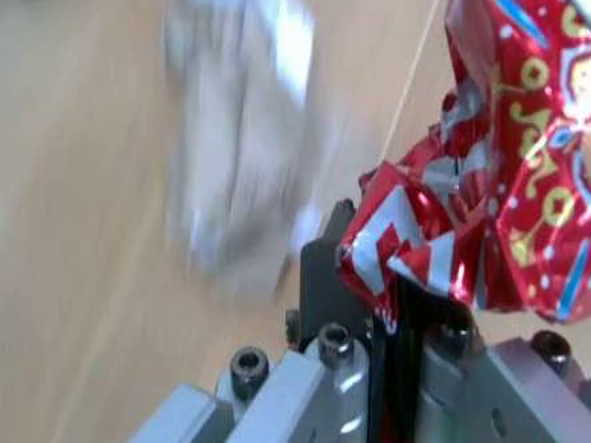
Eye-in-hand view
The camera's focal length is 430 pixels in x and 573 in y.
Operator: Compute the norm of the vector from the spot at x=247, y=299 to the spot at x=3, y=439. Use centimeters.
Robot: 20.8 cm
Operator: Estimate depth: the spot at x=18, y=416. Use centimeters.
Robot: 33.3 cm
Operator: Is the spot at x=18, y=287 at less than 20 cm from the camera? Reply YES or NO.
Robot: NO
